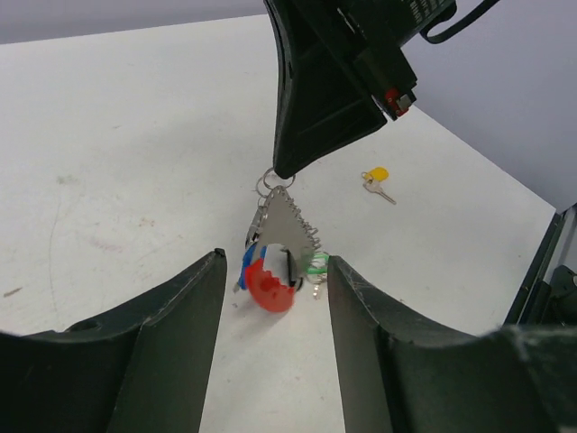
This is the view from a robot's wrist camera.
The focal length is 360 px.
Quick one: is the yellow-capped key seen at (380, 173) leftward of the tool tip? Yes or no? no
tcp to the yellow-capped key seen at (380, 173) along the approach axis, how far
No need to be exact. around 12 inches
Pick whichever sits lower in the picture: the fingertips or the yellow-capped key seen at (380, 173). the fingertips
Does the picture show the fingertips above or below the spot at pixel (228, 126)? below
